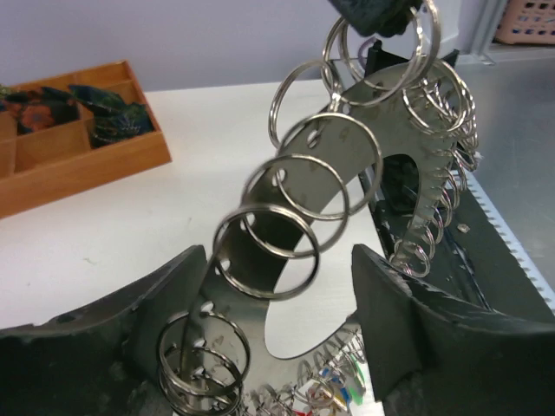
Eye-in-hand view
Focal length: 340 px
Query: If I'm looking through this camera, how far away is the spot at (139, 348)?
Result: roughly 78 millimetres
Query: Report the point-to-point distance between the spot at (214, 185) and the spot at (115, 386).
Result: roughly 370 millimetres
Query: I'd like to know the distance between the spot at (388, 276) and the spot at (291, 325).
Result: roughly 214 millimetres
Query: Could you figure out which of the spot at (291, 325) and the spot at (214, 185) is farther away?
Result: the spot at (214, 185)
